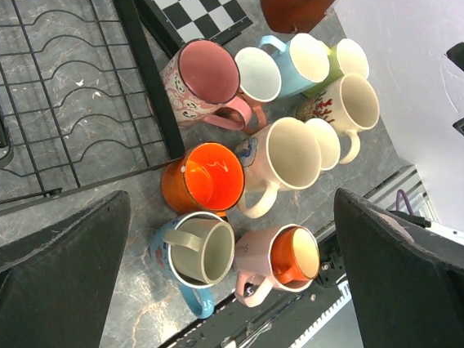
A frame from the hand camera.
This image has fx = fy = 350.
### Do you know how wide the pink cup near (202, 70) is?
Edge to edge, the pink cup near (202, 70) spans 0.092 m.

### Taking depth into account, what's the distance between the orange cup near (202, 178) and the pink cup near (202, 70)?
The distance of the orange cup near (202, 178) from the pink cup near (202, 70) is about 0.146 m.

